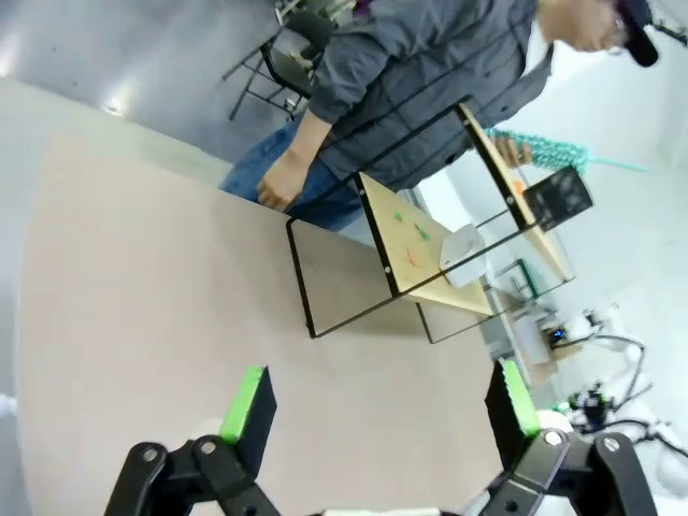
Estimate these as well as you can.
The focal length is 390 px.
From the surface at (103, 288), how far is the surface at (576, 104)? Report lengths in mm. About 2858 millimetres
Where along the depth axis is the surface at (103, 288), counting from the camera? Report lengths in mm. About 362 millimetres
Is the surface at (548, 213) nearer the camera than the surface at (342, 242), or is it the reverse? The surface at (548, 213)
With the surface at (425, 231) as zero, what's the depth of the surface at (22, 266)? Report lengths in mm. About -389 millimetres
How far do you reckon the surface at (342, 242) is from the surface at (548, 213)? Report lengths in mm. About 418 millimetres
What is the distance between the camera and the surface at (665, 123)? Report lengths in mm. About 2183 millimetres
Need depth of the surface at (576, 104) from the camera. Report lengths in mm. About 2193 millimetres
